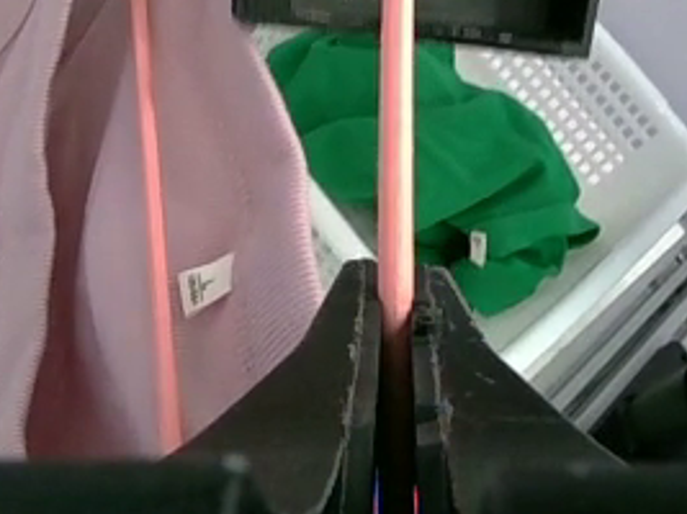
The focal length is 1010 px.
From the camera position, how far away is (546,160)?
562 millimetres

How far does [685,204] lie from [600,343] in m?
0.120

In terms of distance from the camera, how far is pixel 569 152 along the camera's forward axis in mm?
742

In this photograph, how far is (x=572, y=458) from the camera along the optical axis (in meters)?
0.079

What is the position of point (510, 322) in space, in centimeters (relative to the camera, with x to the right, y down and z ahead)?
(9.5, 3.7, 57.2)

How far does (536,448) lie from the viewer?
0.265 feet

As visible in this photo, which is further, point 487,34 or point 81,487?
point 487,34

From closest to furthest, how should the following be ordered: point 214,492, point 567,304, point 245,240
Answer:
point 214,492
point 245,240
point 567,304

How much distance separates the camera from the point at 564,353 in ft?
2.248

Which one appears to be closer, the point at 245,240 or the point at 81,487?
the point at 81,487

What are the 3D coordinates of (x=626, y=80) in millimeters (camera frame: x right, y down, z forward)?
(205, -127, 705)

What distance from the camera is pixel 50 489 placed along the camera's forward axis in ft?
0.116

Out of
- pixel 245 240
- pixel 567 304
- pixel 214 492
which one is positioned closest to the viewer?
pixel 214 492

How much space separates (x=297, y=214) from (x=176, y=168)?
0.034 meters

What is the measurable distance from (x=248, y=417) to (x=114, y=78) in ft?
0.505

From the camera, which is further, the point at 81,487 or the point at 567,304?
the point at 567,304

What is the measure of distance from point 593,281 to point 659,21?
15.67 inches

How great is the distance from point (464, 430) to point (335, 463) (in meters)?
0.013

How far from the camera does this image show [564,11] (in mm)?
228

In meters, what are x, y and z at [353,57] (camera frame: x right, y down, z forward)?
(0.006, -0.116, 0.576)

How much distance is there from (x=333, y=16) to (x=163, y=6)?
1.46 inches

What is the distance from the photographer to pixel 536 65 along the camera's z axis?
28.91 inches

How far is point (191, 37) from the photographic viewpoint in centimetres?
21.6
